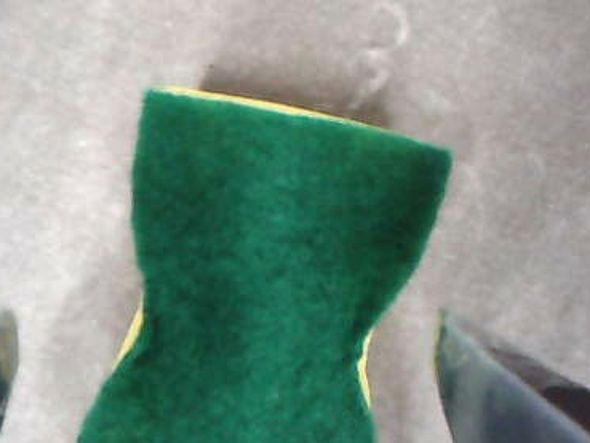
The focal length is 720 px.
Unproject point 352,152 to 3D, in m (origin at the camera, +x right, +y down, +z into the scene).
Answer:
(0.012, -0.015, 0.153)

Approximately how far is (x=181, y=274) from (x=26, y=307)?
5.7cm

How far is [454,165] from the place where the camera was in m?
0.19

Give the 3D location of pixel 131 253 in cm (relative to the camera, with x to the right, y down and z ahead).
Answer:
(-4.2, 0.8, 18.5)

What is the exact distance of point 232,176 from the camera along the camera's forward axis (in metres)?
0.15

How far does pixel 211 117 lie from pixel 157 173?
1.7 centimetres

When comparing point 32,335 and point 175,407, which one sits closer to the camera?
point 175,407

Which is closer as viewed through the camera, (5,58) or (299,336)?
(299,336)

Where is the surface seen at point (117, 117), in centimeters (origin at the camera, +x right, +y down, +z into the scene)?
(-4.6, -2.7, 18.5)

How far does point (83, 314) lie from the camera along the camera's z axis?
0.606ft

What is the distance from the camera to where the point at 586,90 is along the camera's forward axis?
188mm

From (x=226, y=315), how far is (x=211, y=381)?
14 millimetres

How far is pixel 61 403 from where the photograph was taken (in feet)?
0.60

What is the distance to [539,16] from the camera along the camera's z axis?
7.38 inches

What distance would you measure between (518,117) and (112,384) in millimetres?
118

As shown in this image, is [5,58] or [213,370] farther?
[5,58]

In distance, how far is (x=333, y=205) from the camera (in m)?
0.15

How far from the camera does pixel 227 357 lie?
0.499 feet

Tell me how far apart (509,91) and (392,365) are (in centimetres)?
7.5

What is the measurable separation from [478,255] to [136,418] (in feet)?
0.30

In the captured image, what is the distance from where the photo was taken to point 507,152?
0.19 m
